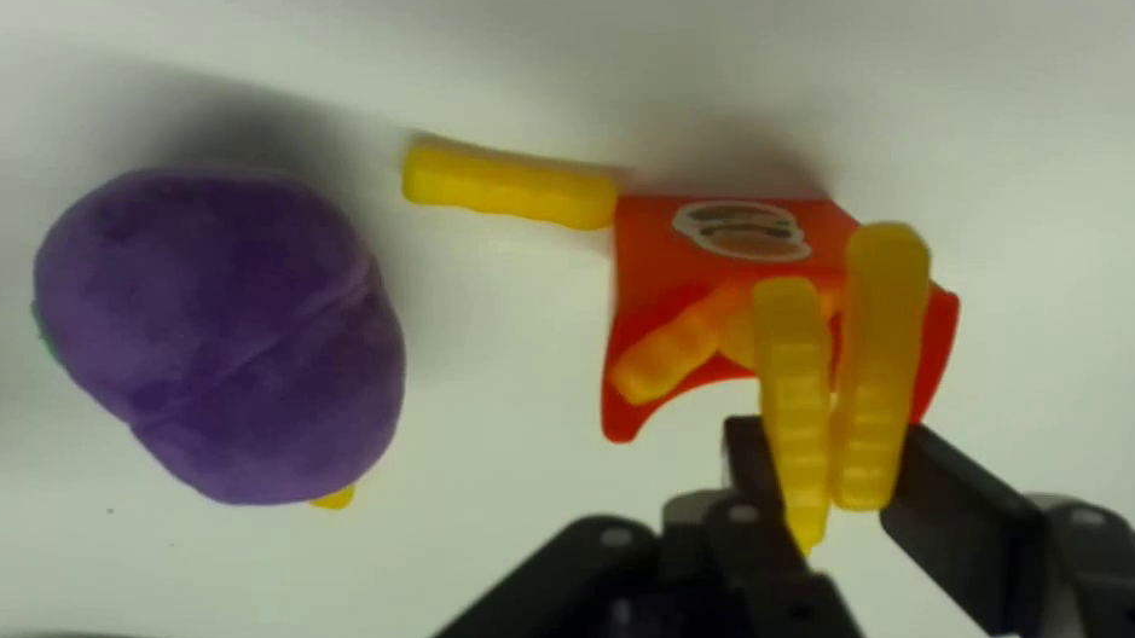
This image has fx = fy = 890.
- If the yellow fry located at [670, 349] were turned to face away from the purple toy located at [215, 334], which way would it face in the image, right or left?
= right
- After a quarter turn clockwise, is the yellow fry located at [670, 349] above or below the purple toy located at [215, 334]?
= below
